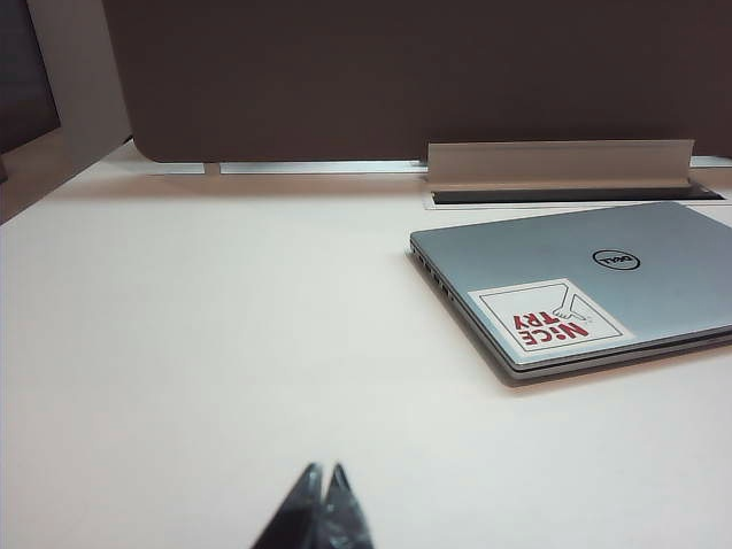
> How far away from the viewer does the sticker at (549, 318) sit?
15.8 in
> Report the point-to-point distance between the sticker at (549, 318) and the point at (320, 264).
9.4 in
> Which is nearer to the camera, would you say: the point at (183, 301) or the point at (716, 94)?
The point at (183, 301)
> If I'm looking through this camera, how far away is the point at (508, 327)?
15.3 in
> Who's closer to the camera, the point at (482, 284) or the point at (572, 99)?
The point at (482, 284)
> How far would I have to move to get from the point at (716, 94) to the point at (572, 99) in a straight line?
7.9 in
> Estimate, in the real 3D scene, the distance from the point at (183, 301) to the point at (482, 284).
10.6 in
